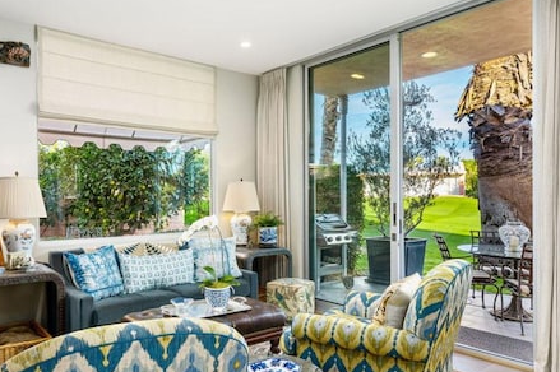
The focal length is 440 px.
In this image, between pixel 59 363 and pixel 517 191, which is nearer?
pixel 59 363

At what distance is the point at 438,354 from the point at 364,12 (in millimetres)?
2793

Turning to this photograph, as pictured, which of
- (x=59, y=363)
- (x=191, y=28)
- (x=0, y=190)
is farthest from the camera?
(x=191, y=28)

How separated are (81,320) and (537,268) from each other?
336cm

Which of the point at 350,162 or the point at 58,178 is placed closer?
the point at 58,178

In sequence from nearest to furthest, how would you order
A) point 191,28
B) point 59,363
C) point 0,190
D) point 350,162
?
point 59,363, point 0,190, point 191,28, point 350,162

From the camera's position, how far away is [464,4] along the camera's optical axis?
3826 mm

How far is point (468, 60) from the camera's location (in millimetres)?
4203

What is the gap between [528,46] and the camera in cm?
418

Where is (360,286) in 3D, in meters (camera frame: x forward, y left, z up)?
(4.67, -0.82, -1.04)

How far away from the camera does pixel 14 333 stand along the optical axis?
3.34 metres

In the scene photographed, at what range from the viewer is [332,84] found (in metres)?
5.01

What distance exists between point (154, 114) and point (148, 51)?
0.65 metres

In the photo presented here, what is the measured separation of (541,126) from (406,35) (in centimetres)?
152

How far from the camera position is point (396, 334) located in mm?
2270

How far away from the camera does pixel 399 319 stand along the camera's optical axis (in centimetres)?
235

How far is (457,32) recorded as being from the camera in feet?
13.4

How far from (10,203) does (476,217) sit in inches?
160

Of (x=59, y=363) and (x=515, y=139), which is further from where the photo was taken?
(x=515, y=139)

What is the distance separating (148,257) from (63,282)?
81 centimetres

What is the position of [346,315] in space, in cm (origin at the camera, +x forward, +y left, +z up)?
(277, -40, -80)

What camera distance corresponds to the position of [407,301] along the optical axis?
2.37 metres

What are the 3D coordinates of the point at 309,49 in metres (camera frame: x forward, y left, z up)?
(4.76, -0.29, 1.43)
